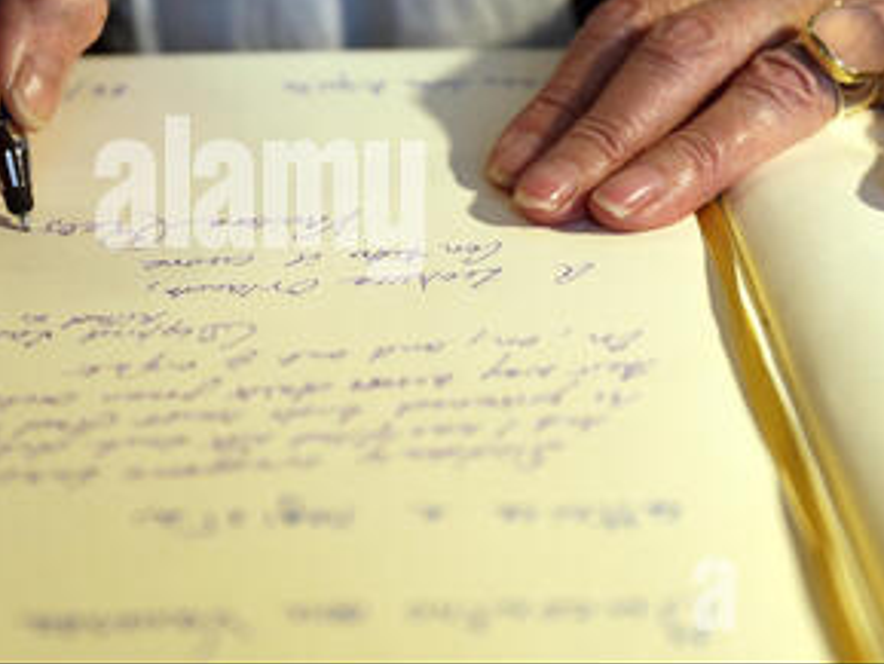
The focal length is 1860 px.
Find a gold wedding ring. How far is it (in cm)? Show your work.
Location: (851, 53)
Edges: (830, 4), (873, 102)
Apparent span = √((873 − 830)² + (102 − 4)²) = 107 px
Physical span ≈ 2.1 cm
Distance = focal length × physical span / apparent span = 1860 × 2.1 / 107 = 36.5 cm
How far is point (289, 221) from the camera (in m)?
0.356
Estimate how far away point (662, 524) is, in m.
0.297
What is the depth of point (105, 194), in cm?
36.6
